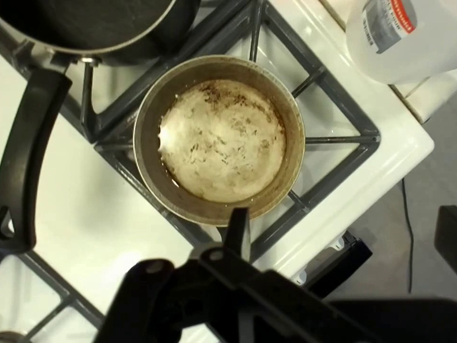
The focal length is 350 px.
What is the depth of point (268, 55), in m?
0.42
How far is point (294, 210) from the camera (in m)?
0.42
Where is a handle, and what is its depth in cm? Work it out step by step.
Position in the image: (15, 188)
Endpoints: (5, 252), (47, 69)
Span in the image = √((47 - 5)² + (252 - 69)²) = 188 px
Actual span ≈ 15.2 cm
Depth = focal length · actual span / span in the image = 350 · 15.2 / 188 = 28.3 cm
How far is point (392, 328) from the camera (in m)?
0.08
